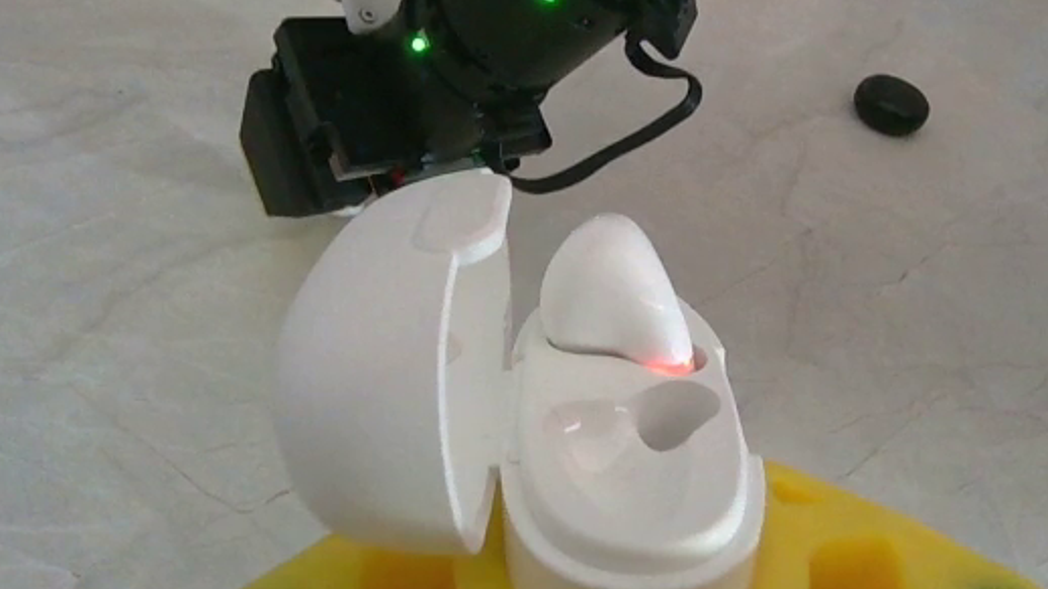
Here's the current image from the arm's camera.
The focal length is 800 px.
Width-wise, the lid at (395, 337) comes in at 1.9 centimeters.
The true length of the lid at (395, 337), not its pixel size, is 3.2 centimeters.
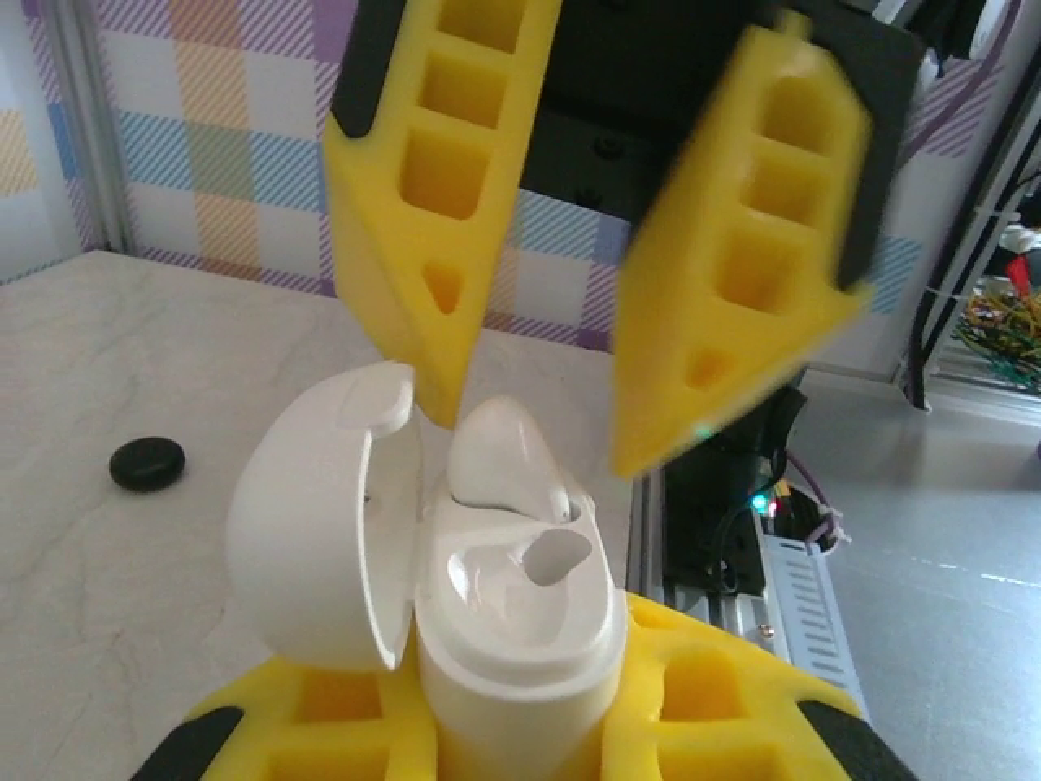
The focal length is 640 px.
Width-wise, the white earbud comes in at 1.3 centimeters.
